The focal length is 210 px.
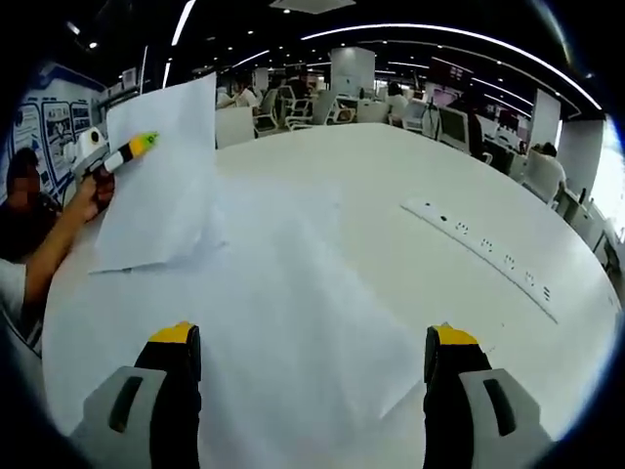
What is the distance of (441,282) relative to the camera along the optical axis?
6.23 inches

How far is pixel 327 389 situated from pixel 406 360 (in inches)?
2.22

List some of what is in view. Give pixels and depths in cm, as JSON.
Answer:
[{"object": "counter", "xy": [391, 186], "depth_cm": 29.9}]

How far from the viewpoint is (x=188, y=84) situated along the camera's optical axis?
20.7 centimetres

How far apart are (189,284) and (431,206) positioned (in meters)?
0.31

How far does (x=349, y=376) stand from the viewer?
4.15 inches

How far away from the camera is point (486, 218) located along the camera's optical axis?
0.24 metres

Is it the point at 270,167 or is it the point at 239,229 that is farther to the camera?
the point at 270,167

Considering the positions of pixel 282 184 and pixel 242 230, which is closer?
pixel 242 230

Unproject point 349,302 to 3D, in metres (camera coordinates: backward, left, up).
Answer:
(-0.149, -0.028, -0.049)

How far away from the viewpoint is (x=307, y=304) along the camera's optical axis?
0.15 meters

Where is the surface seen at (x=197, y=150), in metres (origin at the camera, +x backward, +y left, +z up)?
(-0.216, 0.146, 0.110)

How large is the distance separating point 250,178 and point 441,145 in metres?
0.71

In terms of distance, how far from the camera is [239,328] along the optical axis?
130mm

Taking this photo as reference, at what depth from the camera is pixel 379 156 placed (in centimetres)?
40.9

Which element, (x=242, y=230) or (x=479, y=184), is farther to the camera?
(x=479, y=184)

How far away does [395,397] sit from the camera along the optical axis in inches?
3.58

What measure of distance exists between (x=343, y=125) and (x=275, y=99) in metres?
2.17
